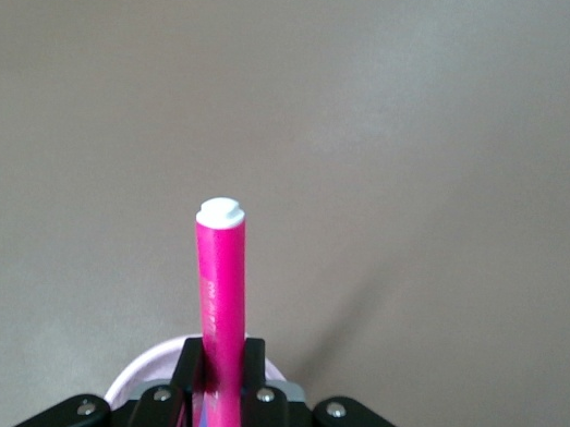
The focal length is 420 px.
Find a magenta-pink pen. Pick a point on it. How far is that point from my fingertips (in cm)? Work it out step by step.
Where the fingertips would meet: pixel (226, 365), depth ≈ 16.4 cm
Magenta-pink pen: pixel (221, 216), depth ≈ 12.3 cm
Forward = object depth - fingertip depth = 12.3 - 16.4 = -4.1 cm
Right of the fingertips ≈ 0.1 cm
Down from the fingertips ≈ -5.9 cm
Distance = √(forward² + right² + down²) = √((-4.1)² + 0.1² + (-5.9)²) = 7.2 cm
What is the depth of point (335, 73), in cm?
36.3
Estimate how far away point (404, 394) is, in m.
0.265
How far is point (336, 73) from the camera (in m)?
0.363
